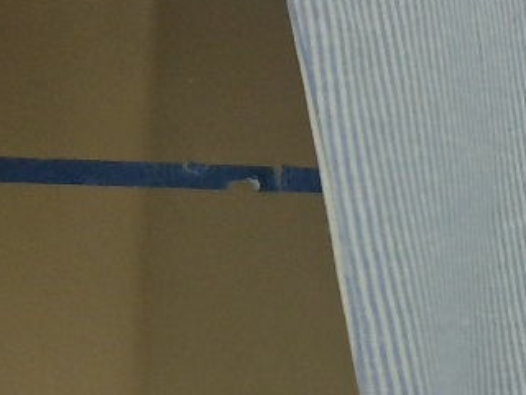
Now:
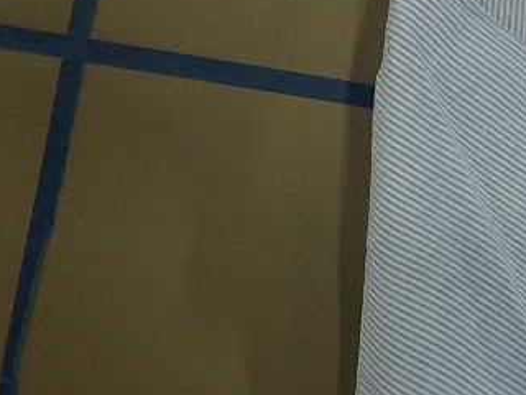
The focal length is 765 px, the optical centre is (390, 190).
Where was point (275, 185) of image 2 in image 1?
out of view
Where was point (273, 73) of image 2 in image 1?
out of view
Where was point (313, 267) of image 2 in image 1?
out of view
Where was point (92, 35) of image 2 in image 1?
out of view
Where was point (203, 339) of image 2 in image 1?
out of view
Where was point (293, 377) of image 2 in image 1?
out of view
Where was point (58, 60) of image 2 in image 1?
out of view
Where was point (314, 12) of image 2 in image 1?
out of view
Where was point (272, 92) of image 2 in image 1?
out of view
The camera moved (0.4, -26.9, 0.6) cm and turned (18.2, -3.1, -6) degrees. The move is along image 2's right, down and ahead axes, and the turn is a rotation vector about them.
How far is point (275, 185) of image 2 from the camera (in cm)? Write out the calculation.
Same point in image 1: out of view, so can't triangulate
Estimated depth ≈ 31.3 cm
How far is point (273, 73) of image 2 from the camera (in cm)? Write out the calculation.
Same point in image 1: out of view, so can't triangulate
Estimated depth ≈ 31.4 cm
